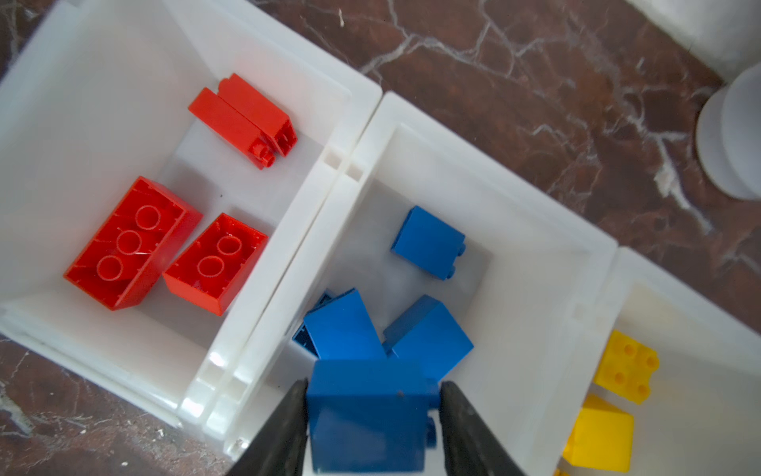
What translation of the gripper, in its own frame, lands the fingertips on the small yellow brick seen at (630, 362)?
right 15.2 centimetres, down 4.2 centimetres and forward 4.5 centimetres
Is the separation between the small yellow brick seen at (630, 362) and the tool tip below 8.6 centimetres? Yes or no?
no
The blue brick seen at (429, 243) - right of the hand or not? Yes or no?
yes
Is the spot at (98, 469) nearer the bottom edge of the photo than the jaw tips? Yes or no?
yes
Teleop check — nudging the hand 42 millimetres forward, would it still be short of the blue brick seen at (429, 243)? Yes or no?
yes
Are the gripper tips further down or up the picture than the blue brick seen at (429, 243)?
down
